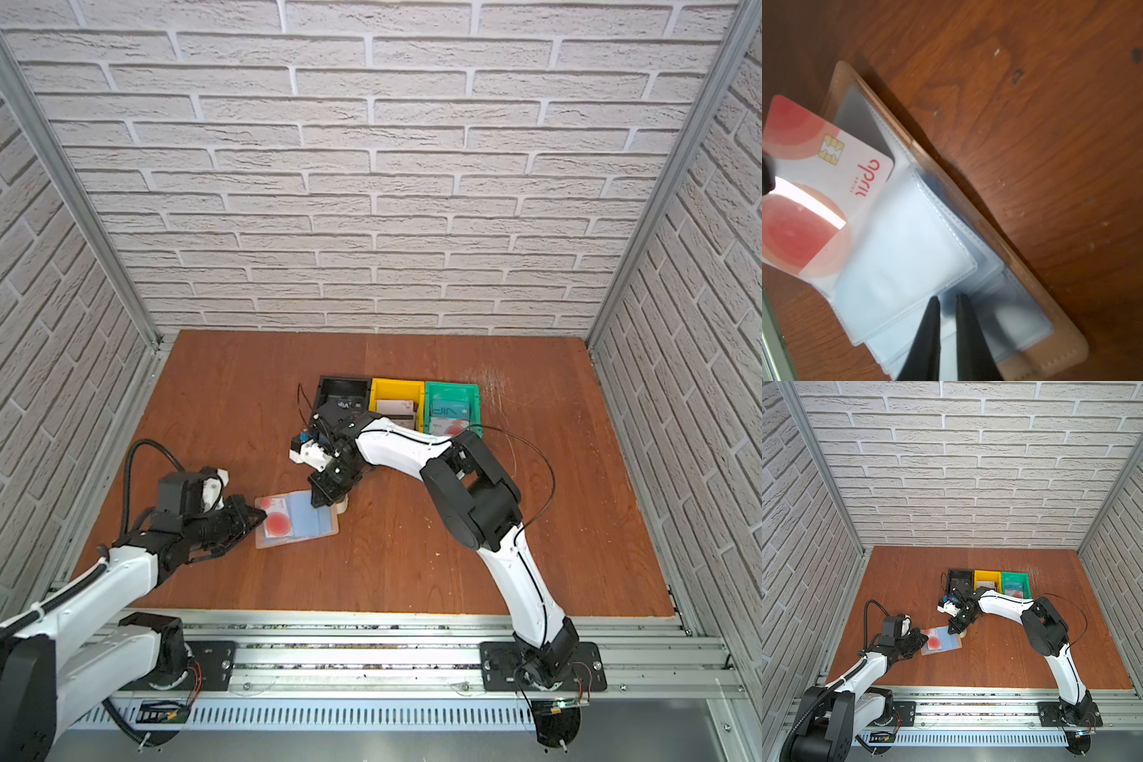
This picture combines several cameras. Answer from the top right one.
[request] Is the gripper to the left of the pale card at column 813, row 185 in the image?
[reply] no
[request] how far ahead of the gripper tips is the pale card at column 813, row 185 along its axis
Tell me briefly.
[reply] Approximately 3.1 centimeters.
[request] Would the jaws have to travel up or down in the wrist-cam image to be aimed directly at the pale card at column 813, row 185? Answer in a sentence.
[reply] Go up to aim at the pale card at column 813, row 185.
